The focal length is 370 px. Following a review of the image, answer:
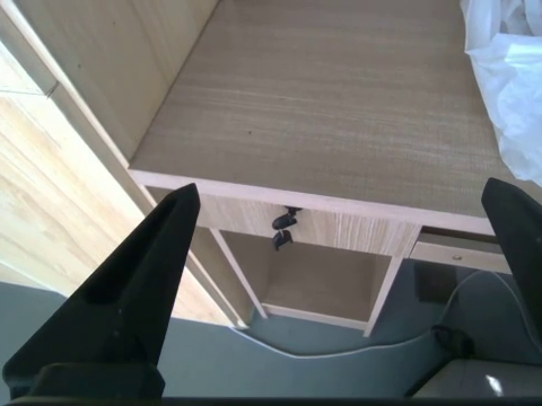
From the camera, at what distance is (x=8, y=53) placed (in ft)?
0.843

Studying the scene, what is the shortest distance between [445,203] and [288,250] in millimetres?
627

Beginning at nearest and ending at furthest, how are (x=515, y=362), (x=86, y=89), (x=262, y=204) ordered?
(x=86, y=89)
(x=262, y=204)
(x=515, y=362)

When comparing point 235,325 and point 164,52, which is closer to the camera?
point 164,52

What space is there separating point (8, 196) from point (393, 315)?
0.816 metres

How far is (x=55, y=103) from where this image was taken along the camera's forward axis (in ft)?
0.963

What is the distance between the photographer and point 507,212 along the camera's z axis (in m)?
0.106

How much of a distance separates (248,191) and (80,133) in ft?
0.491

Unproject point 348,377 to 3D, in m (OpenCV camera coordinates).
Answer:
(0.183, 0.412, 0.844)

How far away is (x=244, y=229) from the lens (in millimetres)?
464

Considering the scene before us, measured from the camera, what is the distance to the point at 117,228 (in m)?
0.479

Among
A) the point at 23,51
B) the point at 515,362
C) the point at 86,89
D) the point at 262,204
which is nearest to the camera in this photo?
the point at 23,51

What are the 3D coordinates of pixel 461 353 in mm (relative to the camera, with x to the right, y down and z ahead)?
(452, 359, 826)

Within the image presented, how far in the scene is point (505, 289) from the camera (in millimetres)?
898

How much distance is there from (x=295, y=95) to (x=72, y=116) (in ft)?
0.713

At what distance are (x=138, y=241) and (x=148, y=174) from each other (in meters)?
0.291

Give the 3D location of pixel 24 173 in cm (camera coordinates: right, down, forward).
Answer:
(-25.3, -3.1, 40.1)

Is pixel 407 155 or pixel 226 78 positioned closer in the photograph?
pixel 407 155

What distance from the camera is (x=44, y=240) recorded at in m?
0.577

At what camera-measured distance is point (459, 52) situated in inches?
16.57

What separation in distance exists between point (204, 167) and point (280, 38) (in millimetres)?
214

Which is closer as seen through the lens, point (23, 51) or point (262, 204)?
point (23, 51)

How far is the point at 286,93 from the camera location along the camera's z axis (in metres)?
0.414
